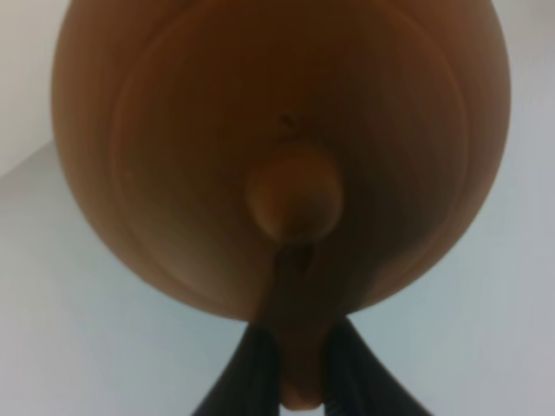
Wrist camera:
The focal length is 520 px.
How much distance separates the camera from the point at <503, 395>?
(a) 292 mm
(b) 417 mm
(a)
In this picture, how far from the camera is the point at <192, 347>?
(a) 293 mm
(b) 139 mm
(a)
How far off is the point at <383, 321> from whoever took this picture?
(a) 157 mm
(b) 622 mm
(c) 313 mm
(c)
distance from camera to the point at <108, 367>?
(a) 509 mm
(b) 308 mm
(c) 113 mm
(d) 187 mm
(b)
